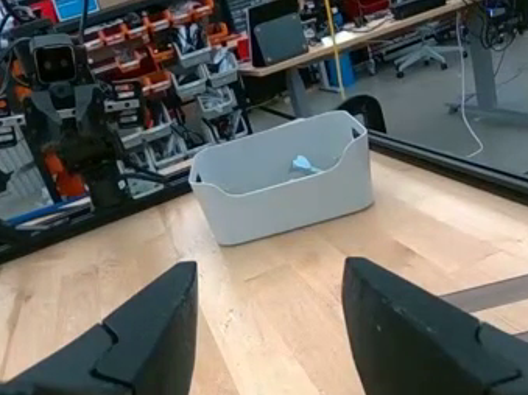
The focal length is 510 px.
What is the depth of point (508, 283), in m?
0.355
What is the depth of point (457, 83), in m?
3.778
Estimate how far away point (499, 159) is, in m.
2.419
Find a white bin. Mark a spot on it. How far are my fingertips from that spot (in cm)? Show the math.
Where the fingertips would meet: pixel (269, 279), depth ≈ 10.9 cm
White bin: pixel (260, 199), depth ≈ 52.3 cm
Forward = object depth − fingertip depth = 52.3 − 10.9 = 41.4 cm
Right of the fingertips ≈ 3.1 cm
Down from the fingertips ≈ -1.2 cm
Total distance = √(forward² + right² + down²) = √(41.4² + 3.1² + (-1.2)²) = 41.5 cm
